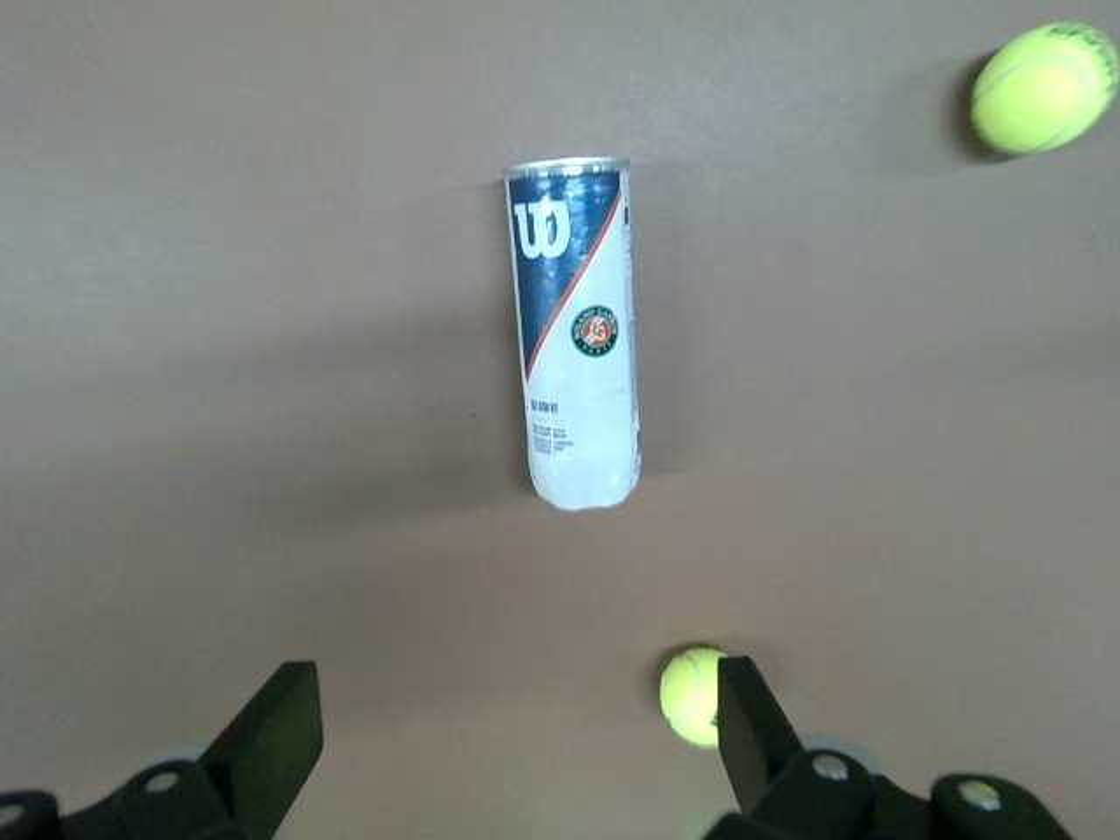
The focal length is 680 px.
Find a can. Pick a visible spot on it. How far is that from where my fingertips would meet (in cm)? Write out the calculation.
Where the fingertips would meet: at (519, 669), depth ≈ 16.4 cm
Can: at (569, 202), depth ≈ 36.3 cm
Ahead = object depth - fingertip depth = 36.3 - 16.4 = 19.9 cm
Right of the fingertips ≈ 1.4 cm
Down from the fingertips ≈ -17.8 cm
Total distance = √(ahead² + right² + down²) = √(19.9² + 1.4² + (-17.8)²) = 26.7 cm
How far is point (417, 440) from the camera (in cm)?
48.2
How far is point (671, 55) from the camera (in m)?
0.406
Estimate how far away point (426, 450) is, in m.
0.484
